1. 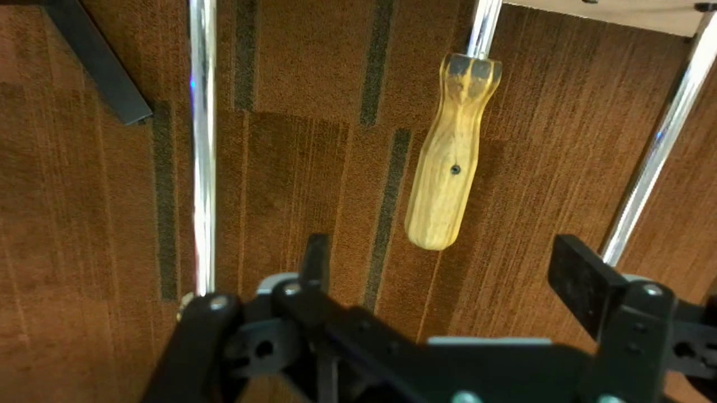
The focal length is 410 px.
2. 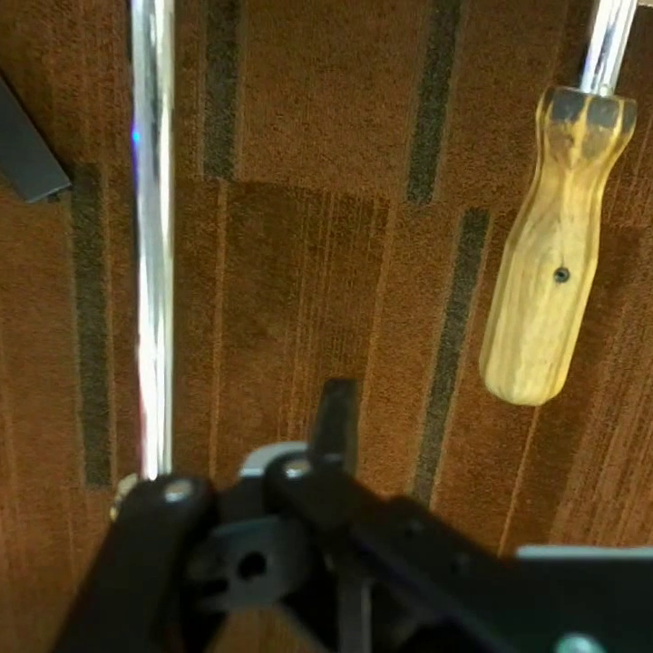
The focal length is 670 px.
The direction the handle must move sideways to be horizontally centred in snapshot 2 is left.
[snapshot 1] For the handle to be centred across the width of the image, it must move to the left.
